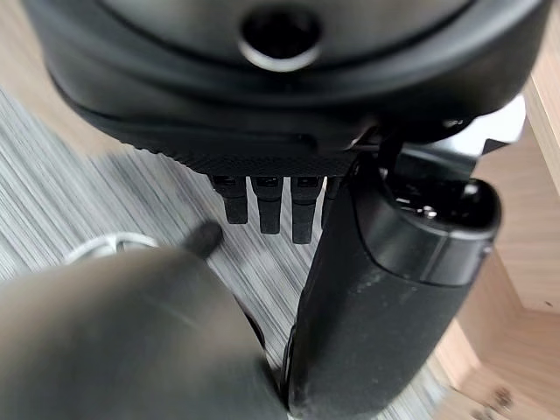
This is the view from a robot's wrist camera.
**Question:** Pixel (227, 265) and pixel (101, 304): which one is nearer to the camera?
1) pixel (227, 265) 2) pixel (101, 304)
**Answer:** 2

**Question:** distance camera pixel (500, 396)
1) 0.278 meters 2) 0.798 meters 3) 1.353 meters 4) 0.471 meters
**Answer:** 4

**Question:** What's the length of the vector from pixel (101, 304) to pixel (227, 265)?
1) 0.730 meters 2) 0.472 meters 3) 0.306 meters 4) 1.127 meters
**Answer:** 2

**Question:** Using depth, how far is pixel (396, 41) from pixel (315, 406)?
1) 0.219 meters 2) 0.478 meters 3) 0.100 meters
**Answer:** 3

**Question:** Camera distance of pixel (396, 41)?
1) 0.040 meters 2) 0.067 meters 3) 0.024 meters 4) 0.113 meters
**Answer:** 1

**Question:** Which is nearer to the camera, would you say: pixel (315, 406) or pixel (339, 256)?
1) pixel (339, 256) 2) pixel (315, 406)
**Answer:** 1

